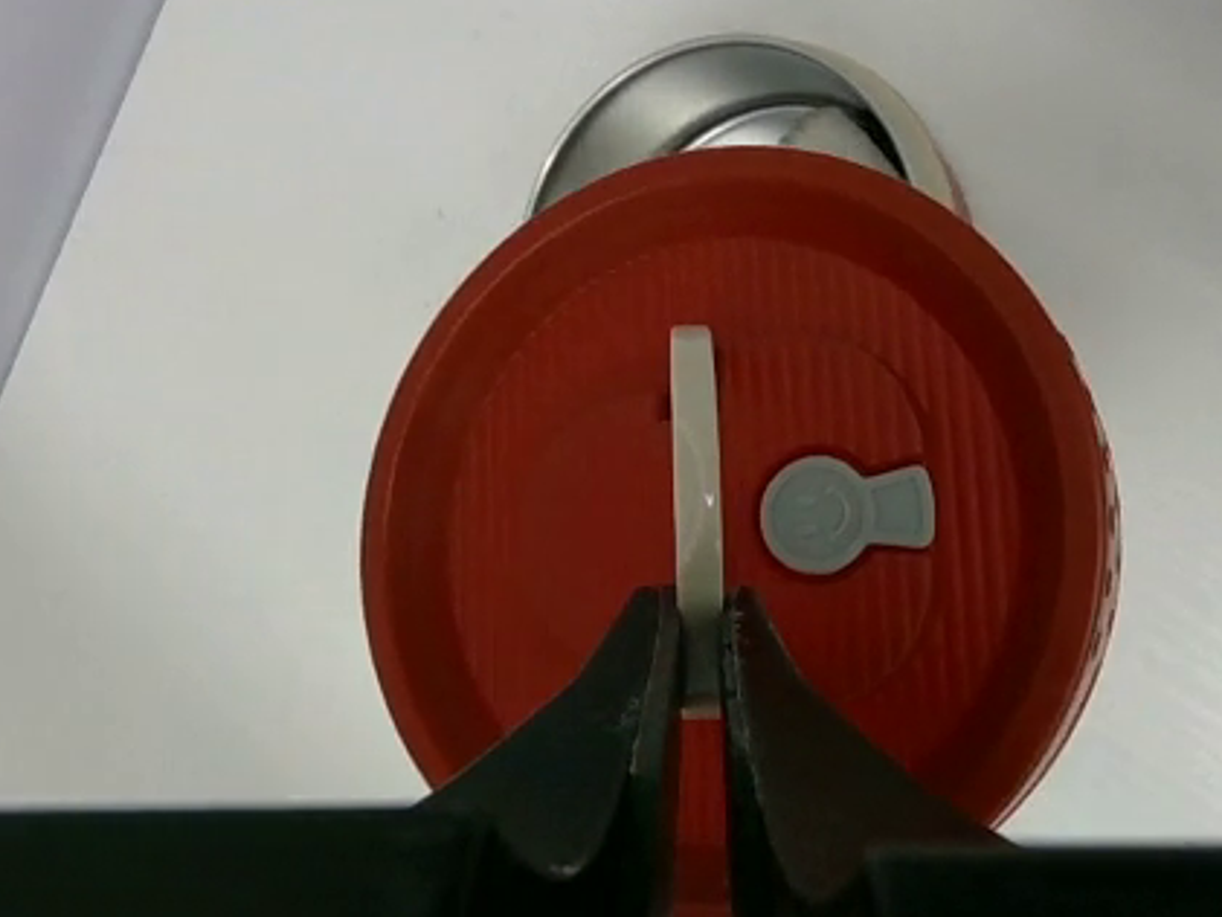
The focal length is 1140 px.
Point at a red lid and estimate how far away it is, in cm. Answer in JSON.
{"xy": [883, 340], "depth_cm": 16.5}
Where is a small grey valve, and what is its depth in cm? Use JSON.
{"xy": [825, 512], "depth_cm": 16.0}
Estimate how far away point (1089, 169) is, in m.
0.29
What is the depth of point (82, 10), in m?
0.43
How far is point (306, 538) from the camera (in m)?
0.40
